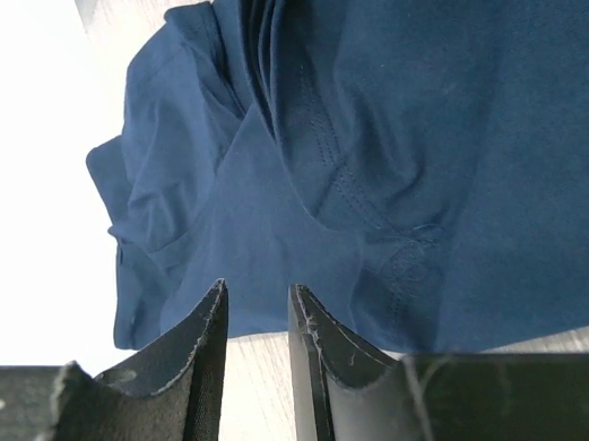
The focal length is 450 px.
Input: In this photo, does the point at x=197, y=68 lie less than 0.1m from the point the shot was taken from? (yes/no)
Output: no
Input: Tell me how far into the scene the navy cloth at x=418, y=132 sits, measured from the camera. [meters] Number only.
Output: 0.170
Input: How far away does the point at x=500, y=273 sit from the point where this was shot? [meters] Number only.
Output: 0.156
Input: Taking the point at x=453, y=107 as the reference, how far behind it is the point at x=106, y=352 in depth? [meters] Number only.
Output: 0.239
